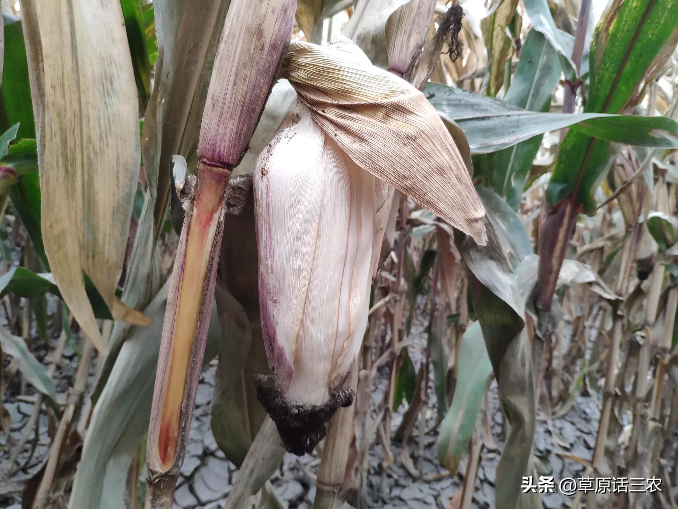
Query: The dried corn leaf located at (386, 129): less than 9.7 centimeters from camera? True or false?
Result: false
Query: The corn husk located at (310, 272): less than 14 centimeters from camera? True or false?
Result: false
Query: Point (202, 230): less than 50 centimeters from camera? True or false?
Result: true
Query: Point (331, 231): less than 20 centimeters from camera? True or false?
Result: false
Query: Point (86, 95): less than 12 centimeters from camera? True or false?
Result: false
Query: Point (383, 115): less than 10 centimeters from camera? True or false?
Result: false
